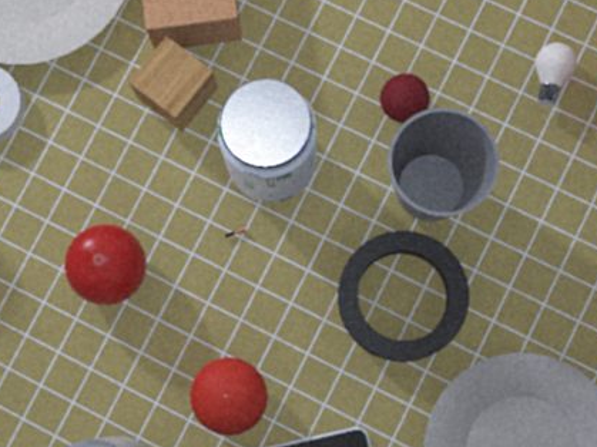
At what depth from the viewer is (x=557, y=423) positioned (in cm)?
94.3

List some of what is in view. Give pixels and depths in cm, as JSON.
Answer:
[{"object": "cup", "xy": [442, 164], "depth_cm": 98.1}]

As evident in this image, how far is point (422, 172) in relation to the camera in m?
0.980

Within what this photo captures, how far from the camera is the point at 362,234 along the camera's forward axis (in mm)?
976

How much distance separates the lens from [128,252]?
0.920 metres

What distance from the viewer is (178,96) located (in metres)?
0.946

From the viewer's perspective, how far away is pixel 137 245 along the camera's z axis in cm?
93.2

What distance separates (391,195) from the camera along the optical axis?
981mm

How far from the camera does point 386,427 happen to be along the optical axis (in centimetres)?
94.8
